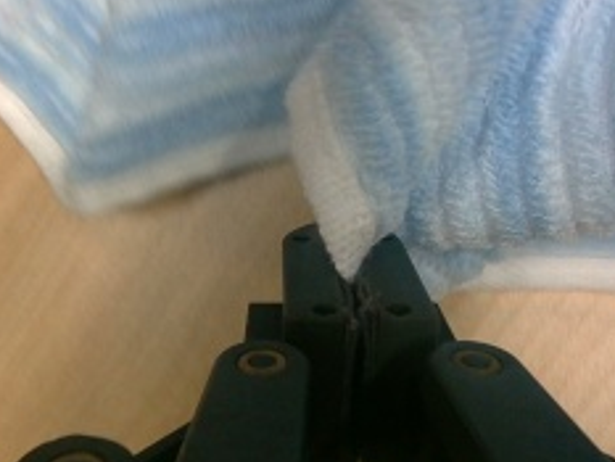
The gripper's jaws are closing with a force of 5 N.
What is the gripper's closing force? 5 N
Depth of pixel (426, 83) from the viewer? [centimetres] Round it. approx. 10 cm
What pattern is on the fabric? Blue and white stripes
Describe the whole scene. A fuzzy cloth with blue and white stripes and a white edge lies across a light wood-toned surface. At the bottom, a black gripper has its two jaws closed around a corner of the cloth. The image is slightly blurry.
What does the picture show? A dark gripper is pinching the corner of a blue and white striped cloth above a light wooden surface.
